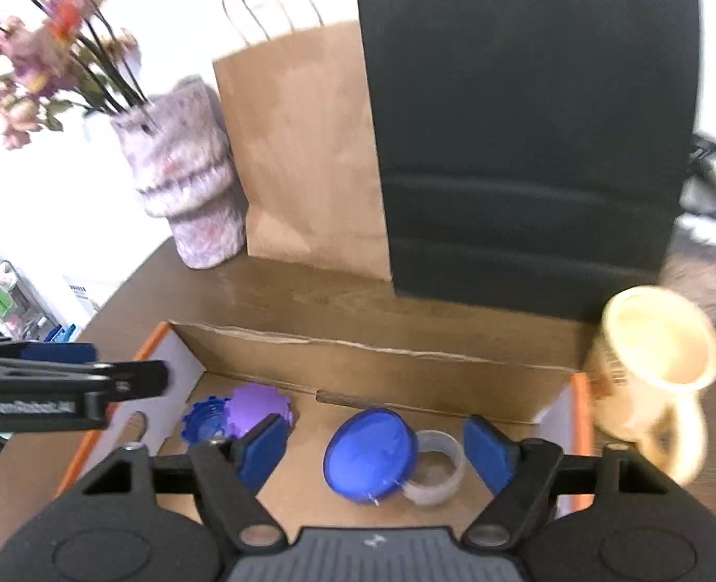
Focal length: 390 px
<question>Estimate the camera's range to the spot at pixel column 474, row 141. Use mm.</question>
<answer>268</answer>
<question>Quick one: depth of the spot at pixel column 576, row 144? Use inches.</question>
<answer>9.2</answer>
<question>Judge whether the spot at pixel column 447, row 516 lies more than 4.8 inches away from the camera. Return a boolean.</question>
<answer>true</answer>
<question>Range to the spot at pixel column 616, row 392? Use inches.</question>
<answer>8.4</answer>
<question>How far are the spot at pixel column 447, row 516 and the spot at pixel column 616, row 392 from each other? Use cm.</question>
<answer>14.2</answer>
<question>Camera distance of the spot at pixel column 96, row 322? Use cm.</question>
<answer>47.0</answer>
